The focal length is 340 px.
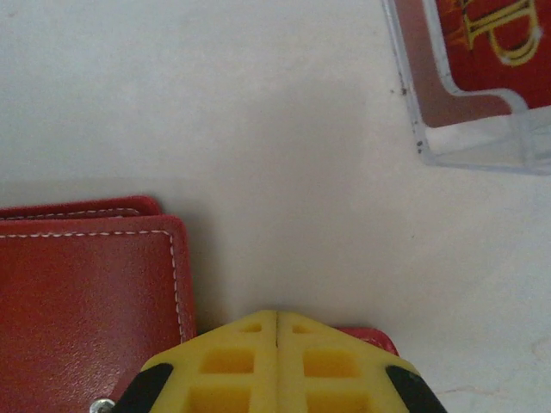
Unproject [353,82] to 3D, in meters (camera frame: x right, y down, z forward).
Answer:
(0.019, -0.029, 0.079)

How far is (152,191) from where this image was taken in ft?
0.29

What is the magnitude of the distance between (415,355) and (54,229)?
0.330 feet

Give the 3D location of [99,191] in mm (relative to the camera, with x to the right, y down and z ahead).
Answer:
(-47, -4, 90)

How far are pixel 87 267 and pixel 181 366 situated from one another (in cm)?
4.0

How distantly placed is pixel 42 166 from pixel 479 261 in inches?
4.63

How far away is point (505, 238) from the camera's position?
8.5 centimetres

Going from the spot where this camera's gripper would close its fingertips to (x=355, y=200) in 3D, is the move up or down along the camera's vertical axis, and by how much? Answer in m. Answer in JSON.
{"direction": "up", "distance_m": 0.035}

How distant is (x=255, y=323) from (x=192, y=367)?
0.073 feet

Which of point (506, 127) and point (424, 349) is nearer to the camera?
point (506, 127)

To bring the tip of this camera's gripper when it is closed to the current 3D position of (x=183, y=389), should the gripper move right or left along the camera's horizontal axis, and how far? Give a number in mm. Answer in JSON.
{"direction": "left", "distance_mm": 17}

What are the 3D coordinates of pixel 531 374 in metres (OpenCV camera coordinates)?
(0.071, 0.046, 0.092)

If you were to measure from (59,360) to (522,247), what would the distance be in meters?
0.13

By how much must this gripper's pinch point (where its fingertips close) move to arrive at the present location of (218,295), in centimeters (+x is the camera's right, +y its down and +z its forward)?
(-1.7, -0.9, 0.0)

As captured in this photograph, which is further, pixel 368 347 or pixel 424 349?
pixel 424 349

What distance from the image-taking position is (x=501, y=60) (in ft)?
0.19

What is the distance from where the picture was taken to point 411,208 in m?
0.09

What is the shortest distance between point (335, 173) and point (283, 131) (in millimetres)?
16

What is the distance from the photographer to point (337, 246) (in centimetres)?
8.8

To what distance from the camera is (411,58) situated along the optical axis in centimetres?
7.4

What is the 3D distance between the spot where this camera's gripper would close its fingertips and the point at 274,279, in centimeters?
1.4

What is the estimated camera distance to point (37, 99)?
0.09 meters

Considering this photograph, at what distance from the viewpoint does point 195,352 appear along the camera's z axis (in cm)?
6.9

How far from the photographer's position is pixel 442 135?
0.255 ft
